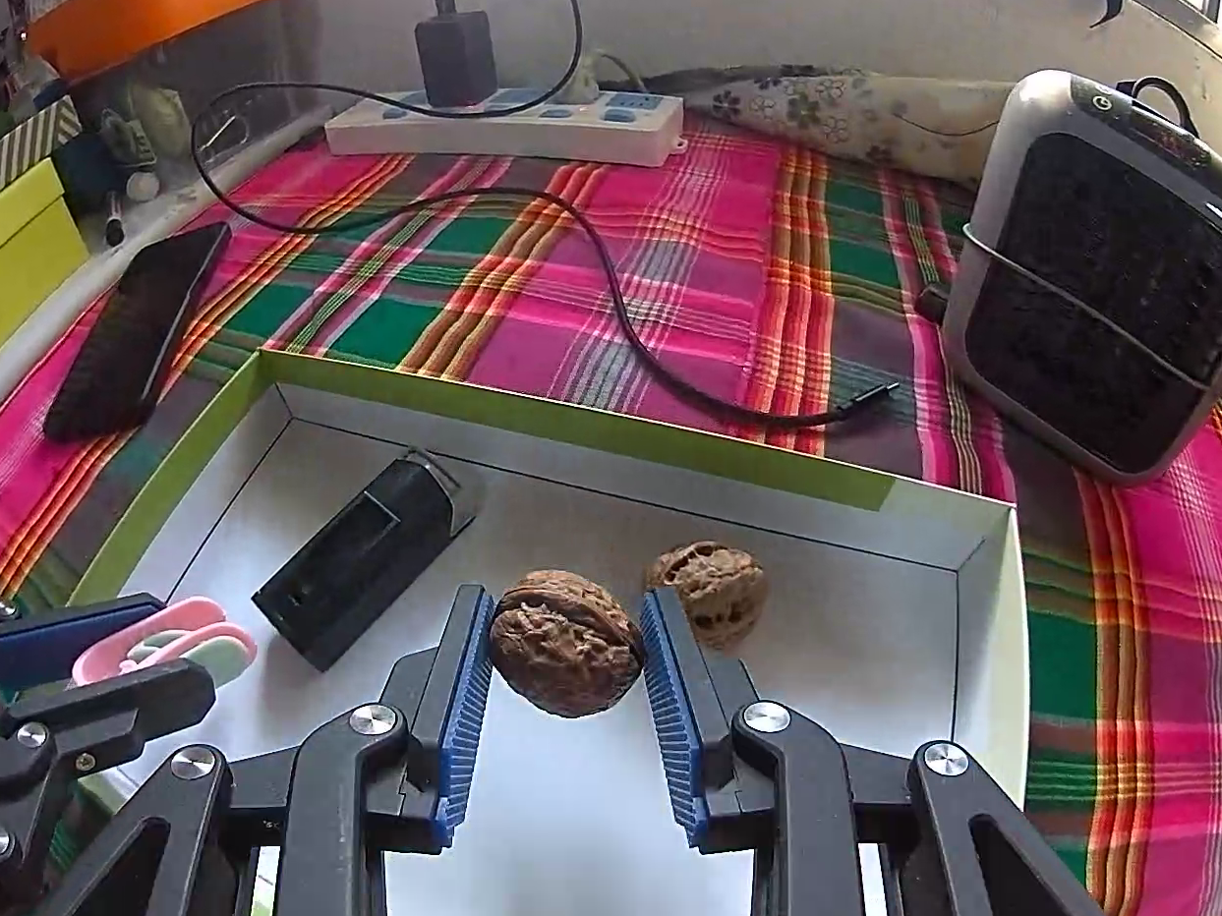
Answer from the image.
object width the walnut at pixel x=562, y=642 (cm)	2.9
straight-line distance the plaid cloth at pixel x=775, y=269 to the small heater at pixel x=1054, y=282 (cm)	13.2
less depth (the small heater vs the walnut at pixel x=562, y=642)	walnut
